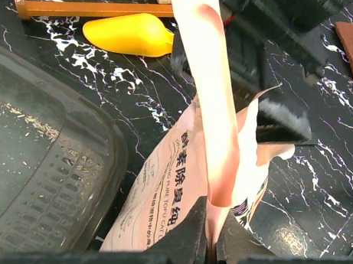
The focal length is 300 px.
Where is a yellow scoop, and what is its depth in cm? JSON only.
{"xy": [126, 35], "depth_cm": 41.8}
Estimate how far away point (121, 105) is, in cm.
40.7
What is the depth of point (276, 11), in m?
0.147
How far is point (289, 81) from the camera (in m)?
0.527
